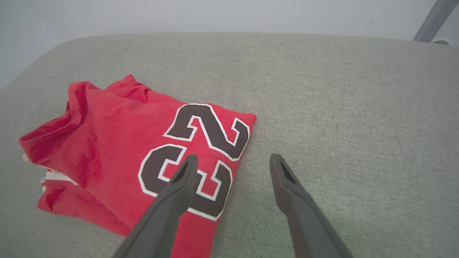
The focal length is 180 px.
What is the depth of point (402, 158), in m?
0.16
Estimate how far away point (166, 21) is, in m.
0.54
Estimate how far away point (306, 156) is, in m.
0.17
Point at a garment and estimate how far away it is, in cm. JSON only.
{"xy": [112, 148], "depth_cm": 16.3}
